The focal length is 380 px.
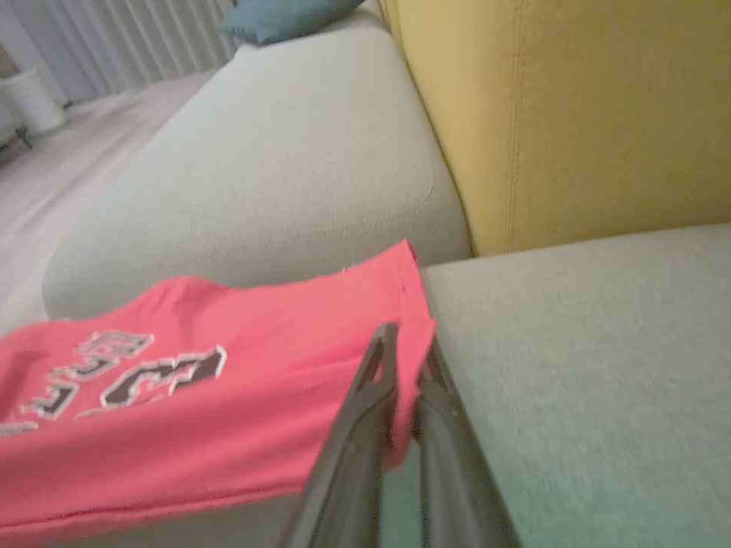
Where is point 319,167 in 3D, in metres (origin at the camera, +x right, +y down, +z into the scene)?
(-0.057, -0.133, 0.493)

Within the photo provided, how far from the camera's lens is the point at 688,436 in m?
0.15

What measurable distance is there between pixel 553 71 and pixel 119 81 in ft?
13.03

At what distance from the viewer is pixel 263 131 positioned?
61.2 centimetres

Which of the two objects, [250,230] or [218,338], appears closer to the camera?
[218,338]

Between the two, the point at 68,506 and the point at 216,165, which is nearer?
the point at 68,506

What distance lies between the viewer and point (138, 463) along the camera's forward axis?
0.19 metres

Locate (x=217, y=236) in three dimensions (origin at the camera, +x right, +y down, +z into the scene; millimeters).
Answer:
(-170, -42, 453)

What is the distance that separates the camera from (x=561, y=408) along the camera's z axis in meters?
0.17

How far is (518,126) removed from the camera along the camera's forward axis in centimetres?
31.9

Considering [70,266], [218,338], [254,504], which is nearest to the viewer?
[254,504]

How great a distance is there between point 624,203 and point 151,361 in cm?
41.5

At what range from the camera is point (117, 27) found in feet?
10.08

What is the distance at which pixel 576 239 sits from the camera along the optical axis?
0.36 metres

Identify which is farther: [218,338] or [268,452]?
[218,338]

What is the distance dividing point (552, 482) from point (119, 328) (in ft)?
1.02

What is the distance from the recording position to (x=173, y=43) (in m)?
3.13

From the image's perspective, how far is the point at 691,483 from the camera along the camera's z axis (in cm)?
13.3

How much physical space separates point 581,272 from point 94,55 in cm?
409.6

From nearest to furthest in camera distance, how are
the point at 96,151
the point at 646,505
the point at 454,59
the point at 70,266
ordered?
the point at 646,505, the point at 454,59, the point at 70,266, the point at 96,151

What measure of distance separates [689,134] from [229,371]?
40.1cm

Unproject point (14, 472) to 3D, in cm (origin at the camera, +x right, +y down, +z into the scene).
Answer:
(-17.7, 9.9, 18.7)

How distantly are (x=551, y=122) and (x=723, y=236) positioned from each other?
158 mm
